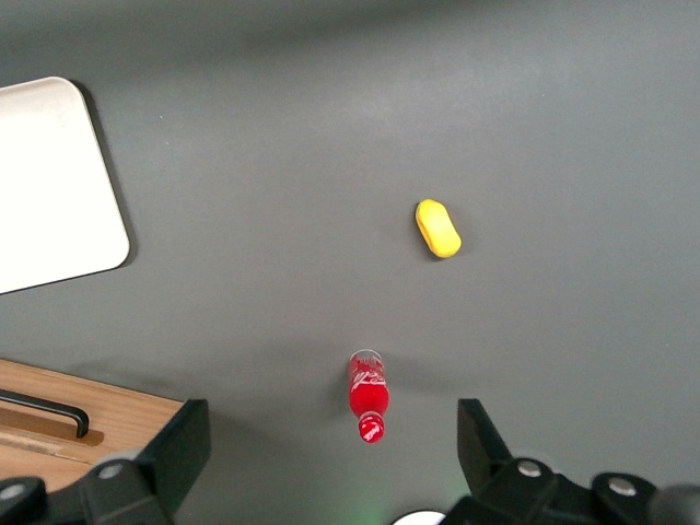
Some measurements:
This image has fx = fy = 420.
Input: Please tell me the depth of the bottle at column 369, row 394 as seen from the camera. Measure in inches. Answer in a sentence.
Output: The distance between the camera and the bottle at column 369, row 394 comes out to 20.5 inches.
Input: Distance of the tray at column 55, row 187 from the lens, in inches? Answer in a sentence.
Output: The photo places the tray at column 55, row 187 at a depth of 23.2 inches.
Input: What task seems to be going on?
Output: Picking up small tabletop objects
Input: How far does the camera sit from the surface at column 302, row 67, in inches? Answer in a sentence.
Output: Measured from the camera, the surface at column 302, row 67 is 22.7 inches away.
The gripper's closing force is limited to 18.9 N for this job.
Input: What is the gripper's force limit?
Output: The gripper's closing force is limited to 18.9 N.
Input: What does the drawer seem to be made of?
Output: Light-coloured wood
Input: From where the camera stands, is the surface at column 412, row 442 or the surface at column 74, row 135 closer? Answer in a sentence.
Output: In the depth comparison of the surface at column 412, row 442 and the surface at column 74, row 135, the closer one is the surface at column 74, row 135.
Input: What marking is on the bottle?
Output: White lettering on red
